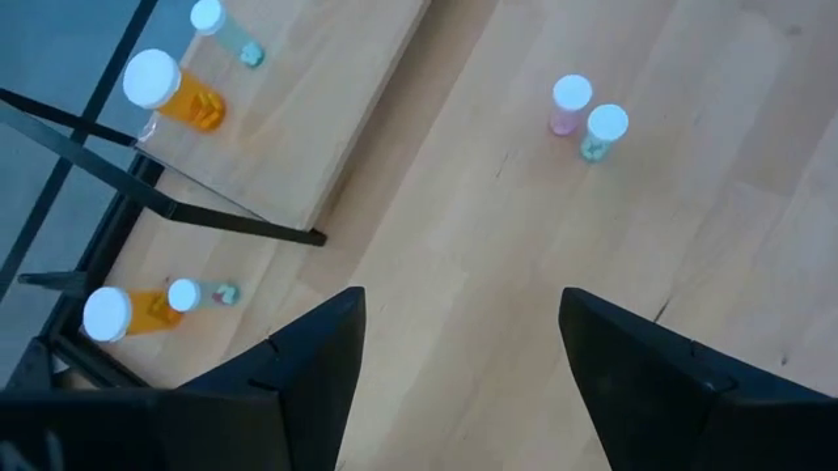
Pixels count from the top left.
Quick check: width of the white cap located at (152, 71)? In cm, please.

4.6 cm.

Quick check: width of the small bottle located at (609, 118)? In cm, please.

2.3 cm.

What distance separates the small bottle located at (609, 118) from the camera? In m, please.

0.295 m.

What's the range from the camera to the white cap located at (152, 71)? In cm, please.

32.1 cm.

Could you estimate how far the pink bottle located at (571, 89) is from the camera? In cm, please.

30.1 cm.

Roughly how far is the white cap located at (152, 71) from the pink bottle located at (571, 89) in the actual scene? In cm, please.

31.4 cm.

